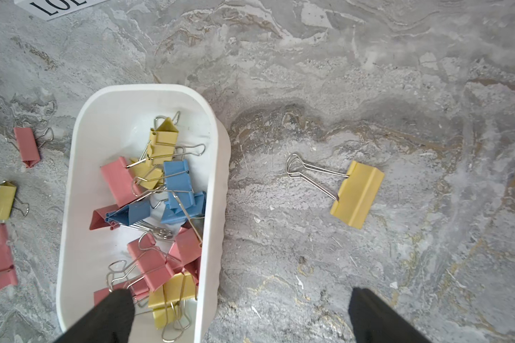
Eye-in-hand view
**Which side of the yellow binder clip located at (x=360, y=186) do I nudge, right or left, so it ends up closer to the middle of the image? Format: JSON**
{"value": "right"}

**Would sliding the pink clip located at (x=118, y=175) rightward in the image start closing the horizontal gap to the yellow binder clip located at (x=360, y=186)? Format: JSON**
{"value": "yes"}

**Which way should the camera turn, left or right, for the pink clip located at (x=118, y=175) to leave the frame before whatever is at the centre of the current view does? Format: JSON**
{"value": "right"}

